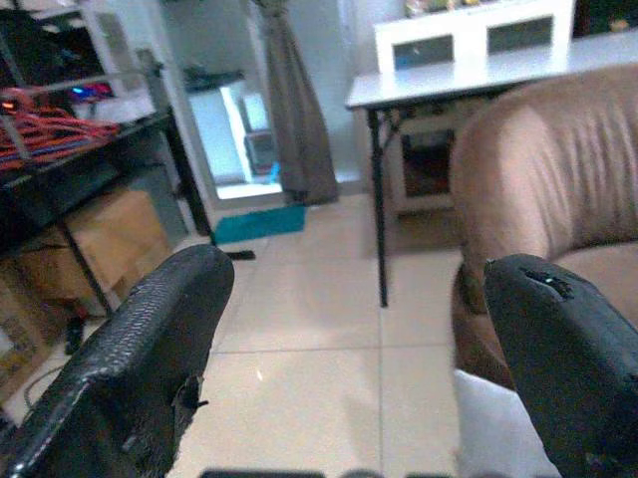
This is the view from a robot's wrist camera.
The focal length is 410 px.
Work out how far point (609, 191) is from the camera's viewpoint. Tell me briefly. Answer: Roughly 34.3 inches from the viewpoint.
How much distance separates the camera from point (559, 64)? Tell me briefly. Answer: Maybe 44.5 inches.
What's the distance to point (588, 141) from the camera position? Answer in a sentence. Answer: Its depth is about 34.1 inches.
Which is nearest the camera out of point (576, 71) and point (535, 163)? Answer in a sentence. Answer: Point (535, 163) is closest.
how far between point (596, 79) and point (576, 71)
Tell me briefly. Answer: Somewhere around 5.5 inches.
What's the z-distance of point (596, 79) from the camera? Tell me briefly. Answer: 35.2 inches or so.
Could you estimate how far point (589, 173) is from the camera? Tell me briefly. Answer: Estimated at 34.2 inches.
